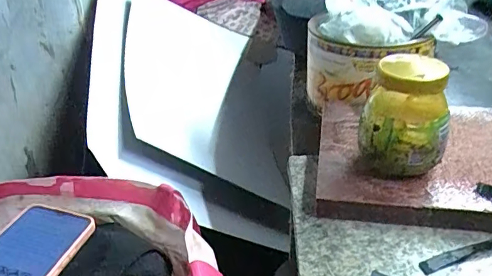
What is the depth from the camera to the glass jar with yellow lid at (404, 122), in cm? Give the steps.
Opposite edges: (404, 53), (404, 176)
Real size across the view ≈ 10.3 cm
Apparent size = 176 - 53 = 123 px
Focal length ≈ 460 px
Distance = focal length · real size / apparent size = 460 · 10.3 / 123 = 38.5 cm
